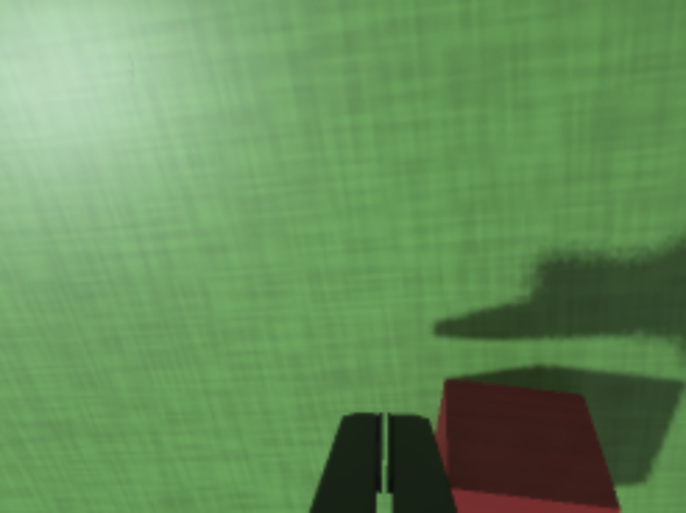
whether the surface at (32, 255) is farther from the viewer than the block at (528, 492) Yes
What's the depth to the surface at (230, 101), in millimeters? 123 millimeters
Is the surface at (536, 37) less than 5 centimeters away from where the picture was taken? No
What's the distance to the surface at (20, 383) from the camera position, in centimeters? 16.6 centimeters
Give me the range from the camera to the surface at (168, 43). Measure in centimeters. 11.9 centimeters
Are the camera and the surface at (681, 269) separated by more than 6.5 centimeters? Yes
